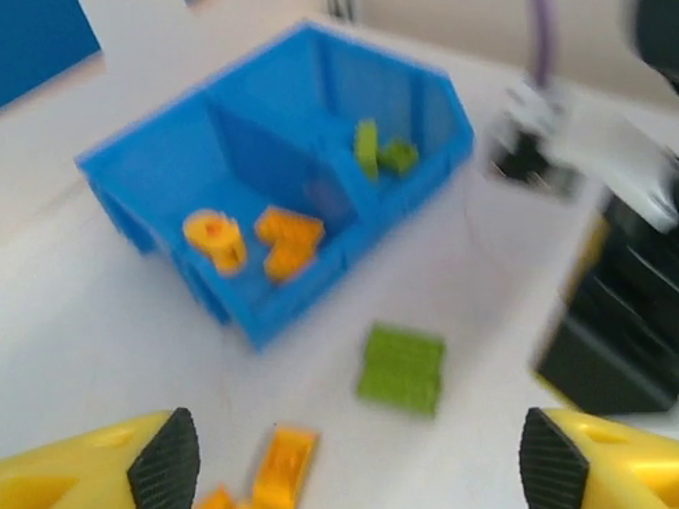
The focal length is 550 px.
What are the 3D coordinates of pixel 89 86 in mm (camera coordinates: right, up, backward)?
(-284, 191, -612)

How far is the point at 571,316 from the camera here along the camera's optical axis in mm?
211

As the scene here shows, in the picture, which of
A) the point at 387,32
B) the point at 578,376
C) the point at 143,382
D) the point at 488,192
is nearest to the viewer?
the point at 578,376

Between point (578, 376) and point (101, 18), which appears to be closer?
point (578, 376)

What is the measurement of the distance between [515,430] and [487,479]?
0.043 m

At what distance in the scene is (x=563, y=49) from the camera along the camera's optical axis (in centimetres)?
69.9

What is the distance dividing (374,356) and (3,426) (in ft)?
1.040

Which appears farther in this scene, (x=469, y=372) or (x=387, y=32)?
(x=387, y=32)

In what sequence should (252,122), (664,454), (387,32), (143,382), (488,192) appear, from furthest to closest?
(387,32) > (488,192) > (252,122) > (143,382) > (664,454)

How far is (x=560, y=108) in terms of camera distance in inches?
9.44

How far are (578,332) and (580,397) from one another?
0.036 m

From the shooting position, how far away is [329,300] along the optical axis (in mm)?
505

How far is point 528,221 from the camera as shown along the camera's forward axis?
53.7 cm

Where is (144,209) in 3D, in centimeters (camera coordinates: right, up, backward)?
(-16.2, 3.8, -45.2)

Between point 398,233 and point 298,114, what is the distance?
224 millimetres

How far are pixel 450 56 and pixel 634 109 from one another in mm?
251

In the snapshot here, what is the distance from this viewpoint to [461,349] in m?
0.459

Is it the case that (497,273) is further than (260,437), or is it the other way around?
(497,273)

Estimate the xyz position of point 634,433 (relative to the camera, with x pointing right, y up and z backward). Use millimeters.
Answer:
(43, -26, -79)

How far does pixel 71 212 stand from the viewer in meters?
0.623

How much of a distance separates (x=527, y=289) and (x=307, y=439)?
0.234 meters

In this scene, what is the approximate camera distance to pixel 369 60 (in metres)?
0.576

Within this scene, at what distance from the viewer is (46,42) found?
0.555m
